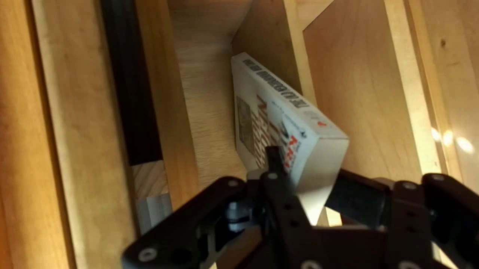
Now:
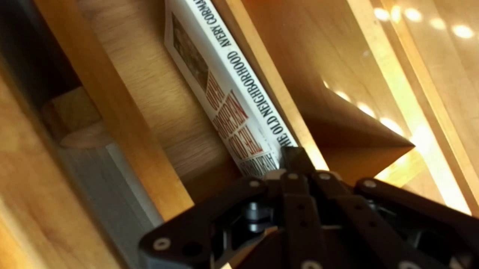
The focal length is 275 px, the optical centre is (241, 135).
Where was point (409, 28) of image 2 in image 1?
[458, 155]
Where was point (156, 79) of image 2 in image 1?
[208, 134]
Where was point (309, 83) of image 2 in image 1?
hidden
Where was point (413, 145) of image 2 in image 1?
out of view
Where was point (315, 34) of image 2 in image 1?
[370, 147]
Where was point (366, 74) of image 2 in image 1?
hidden
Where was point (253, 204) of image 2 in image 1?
on the gripper
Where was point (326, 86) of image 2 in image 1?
hidden
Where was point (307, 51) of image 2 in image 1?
[358, 157]
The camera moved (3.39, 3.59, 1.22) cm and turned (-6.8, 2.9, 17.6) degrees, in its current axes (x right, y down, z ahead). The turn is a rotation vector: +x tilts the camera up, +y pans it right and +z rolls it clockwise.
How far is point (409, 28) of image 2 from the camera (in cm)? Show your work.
Same point in image 1: (458, 155)
Lens distortion: small
With the camera's turn undone = (458, 155) rotated by (6.8, -2.9, -17.6) degrees = (430, 60)
Parallax in y = 60 - 28 = 32 px
Pixels from centre = 60 - 135 = -75 px
Depth = (focal length × move down - pixels from centre × move ahead) / parallax = (275 × 3.59 - (-75) × 1.22) / 32 = (987.25 - (-91.5)) / 32 = 1078.75 / 32 = 33.7 cm
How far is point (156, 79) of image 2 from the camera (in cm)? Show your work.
Same point in image 1: (208, 134)
Lens distortion: small
With the camera's turn undone = (208, 134) rotated by (6.8, -2.9, -17.6) degrees = (190, 114)
Parallax in y = 114 - 79 = 35 px
Pixels from centre = 114 - 135 = -21 px
Depth = (focal length × move down - pixels from centre × move ahead) / parallax = (275 × 3.59 - (-21) × 1.22) / 35 = (987.25 - (-25.62)) / 35 = 1012.87 / 35 = 28.9 cm
